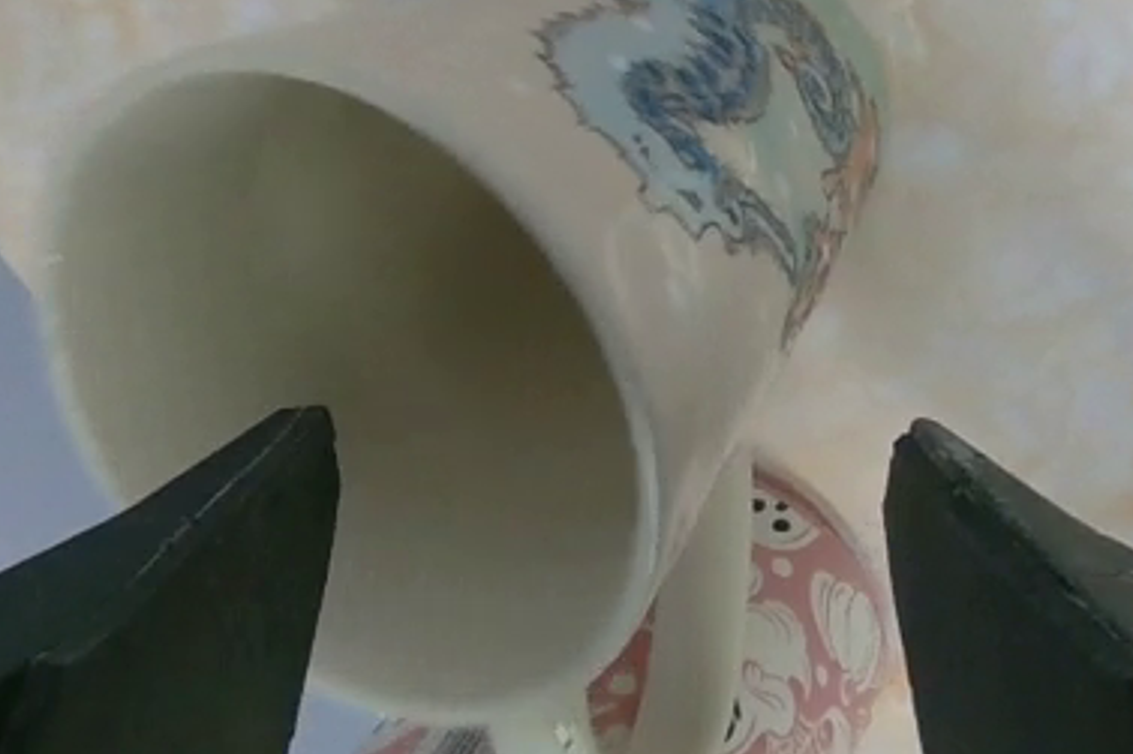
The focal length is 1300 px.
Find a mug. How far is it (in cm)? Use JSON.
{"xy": [341, 217], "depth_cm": 21.7}
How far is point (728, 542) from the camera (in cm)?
24.0
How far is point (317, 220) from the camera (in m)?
0.212
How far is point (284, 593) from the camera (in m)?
0.126
